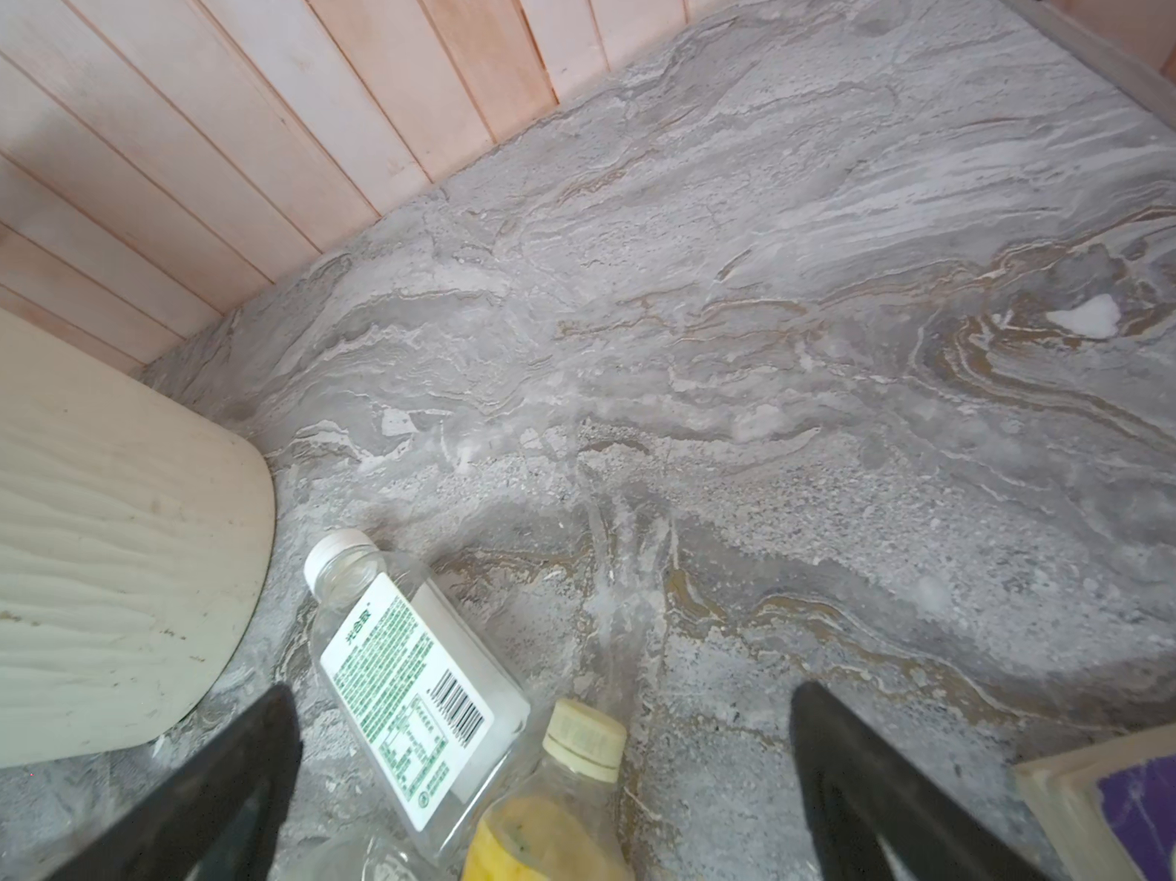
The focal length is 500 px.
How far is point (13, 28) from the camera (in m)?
0.353
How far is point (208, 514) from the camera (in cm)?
31.5
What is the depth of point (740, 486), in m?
0.235
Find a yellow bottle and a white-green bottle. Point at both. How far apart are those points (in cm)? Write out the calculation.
Yellow bottle: pixel (544, 836), depth ≈ 17.2 cm
White-green bottle: pixel (435, 703), depth ≈ 21.6 cm
Difference across the image ≈ 5.1 cm
Depth difference = 21.6 − 17.2 = 4.4 cm
Straight-line distance = √(difference across the image² + depth difference²) = √(5.1² + 4.4²) = 6.7 cm
